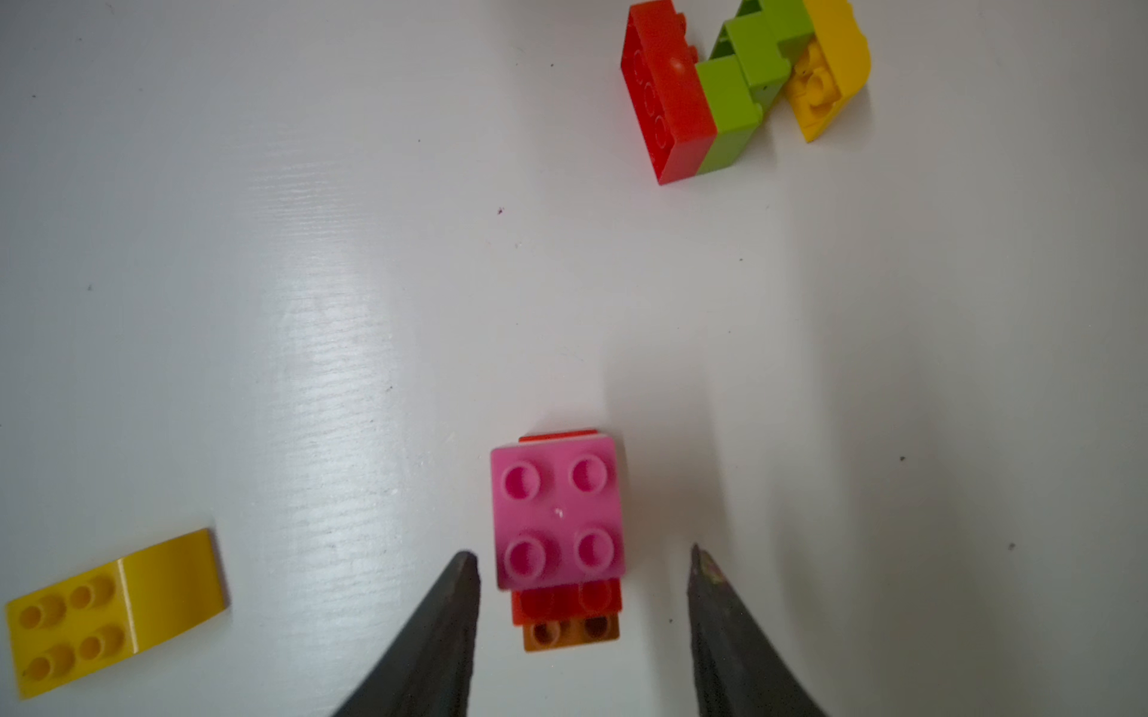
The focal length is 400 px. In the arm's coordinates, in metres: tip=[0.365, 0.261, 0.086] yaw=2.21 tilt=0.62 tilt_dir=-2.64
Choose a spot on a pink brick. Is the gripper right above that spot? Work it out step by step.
Pink brick: pixel (559, 521)
Where the gripper would land: (574, 556)
Offset right in the image ≈ -0.004 m
Offset up in the image ≈ 0.009 m
Image right, in the arm's axes = (cos(yaw), sin(yaw)) = (cos(2.21), sin(2.21)) = (-0.597, 0.803)
Image up, in the arm's axes = (-sin(yaw), cos(yaw)) = (-0.803, -0.597)
Move = offset right · image right + offset up · image up = -0.004 · (-0.597, 0.803) + 0.009 · (-0.803, -0.597) = (-0.005, -0.009) m
New position = tip + move = (0.365, 0.261) + (-0.005, -0.009) = (0.360, 0.252) m
Distance to move = √((-0.005)² + (-0.009)²) = 0.010 m
Lined up (within 0.02 m)? 0.010 < 0.02, so yes
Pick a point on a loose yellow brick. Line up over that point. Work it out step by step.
Loose yellow brick: pixel (118, 610)
Where the gripper would land: (574, 556)
Offset right in the image ≈ -0.156 m
Offset up in the image ≈ -0.026 m
Image right, in the arm's axes = (cos(yaw), sin(yaw)) = (cos(2.21), sin(2.21)) = (-0.597, 0.803)
Image up, in the arm's axes = (-sin(yaw), cos(yaw)) = (-0.803, -0.597)
Move = offset right · image right + offset up · image up = -0.156 · (-0.597, 0.803) + (-0.026) · (-0.803, -0.597) = (0.114, -0.110) m
New position = tip + move = (0.365, 0.261) + (0.114, -0.110) = (0.479, 0.151) m
Distance to move = √(0.114² + (-0.110)²) = 0.158 m
Lined up before the move (within 0.02 m)? 0.158 ≥ 0.02, so no
